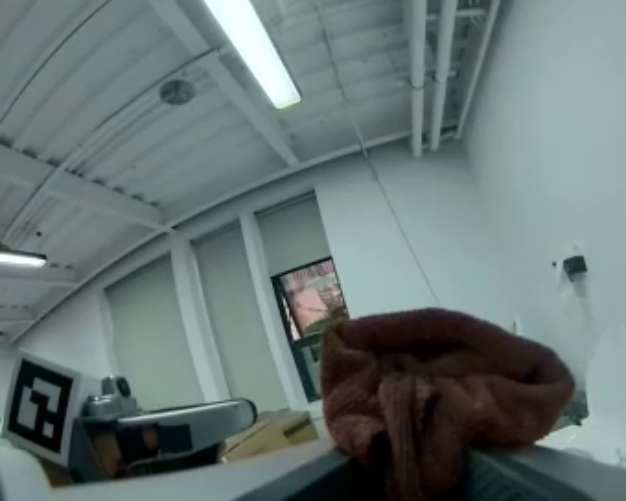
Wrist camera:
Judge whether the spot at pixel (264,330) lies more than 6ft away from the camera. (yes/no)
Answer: yes
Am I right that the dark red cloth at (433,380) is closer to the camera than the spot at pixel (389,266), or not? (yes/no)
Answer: yes
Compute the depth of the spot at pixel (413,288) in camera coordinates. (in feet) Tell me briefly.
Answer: 7.9ft from the camera.
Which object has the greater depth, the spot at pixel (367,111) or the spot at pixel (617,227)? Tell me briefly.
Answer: The spot at pixel (367,111), it's more distant.
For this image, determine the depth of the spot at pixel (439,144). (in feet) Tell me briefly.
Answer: Close to 8.5ft.
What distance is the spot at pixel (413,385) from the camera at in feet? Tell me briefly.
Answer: Estimated at 0.3ft.
